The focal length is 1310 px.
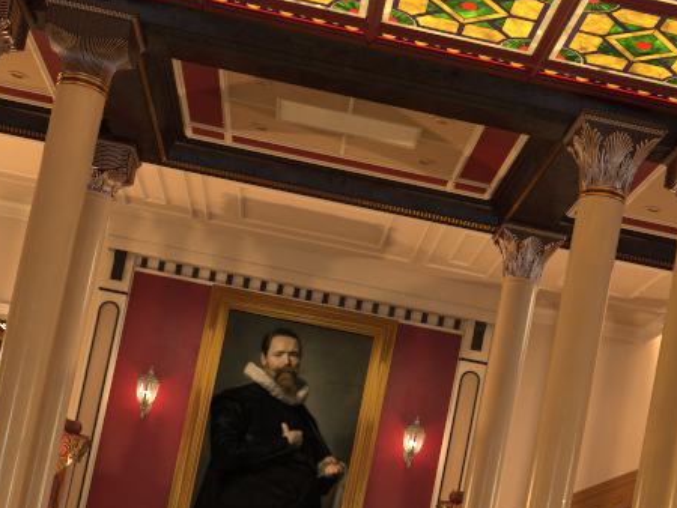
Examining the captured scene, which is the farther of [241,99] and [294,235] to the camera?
[294,235]

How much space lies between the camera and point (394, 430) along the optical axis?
57.6 feet

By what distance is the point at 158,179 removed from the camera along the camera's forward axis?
15.6 m

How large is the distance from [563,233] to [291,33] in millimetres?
4005

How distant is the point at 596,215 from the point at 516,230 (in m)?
3.12

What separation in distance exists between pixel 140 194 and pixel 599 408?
6.86 meters

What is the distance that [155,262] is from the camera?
58.8ft

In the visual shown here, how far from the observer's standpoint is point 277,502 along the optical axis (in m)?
17.2

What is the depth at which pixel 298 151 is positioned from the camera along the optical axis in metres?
13.3

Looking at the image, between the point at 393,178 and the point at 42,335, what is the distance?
492cm

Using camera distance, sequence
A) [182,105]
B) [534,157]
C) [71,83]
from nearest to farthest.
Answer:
[71,83]
[534,157]
[182,105]

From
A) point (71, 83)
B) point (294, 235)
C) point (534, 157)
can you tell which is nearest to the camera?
point (71, 83)

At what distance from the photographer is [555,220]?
12.7 m

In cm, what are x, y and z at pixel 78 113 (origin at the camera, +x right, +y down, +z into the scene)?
(-186, -97, 984)

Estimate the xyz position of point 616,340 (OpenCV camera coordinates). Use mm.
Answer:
(3913, 1201, 18266)

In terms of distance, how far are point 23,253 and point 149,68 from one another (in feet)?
7.82

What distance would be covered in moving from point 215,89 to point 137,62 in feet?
3.93

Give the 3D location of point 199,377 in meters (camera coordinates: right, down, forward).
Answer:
(-1.83, 1.66, 17.52)

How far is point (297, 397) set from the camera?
57.6 feet

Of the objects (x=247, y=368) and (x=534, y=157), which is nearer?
(x=534, y=157)

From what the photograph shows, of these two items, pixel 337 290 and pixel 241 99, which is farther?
pixel 337 290

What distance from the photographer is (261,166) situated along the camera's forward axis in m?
13.6

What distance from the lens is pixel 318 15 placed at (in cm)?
995
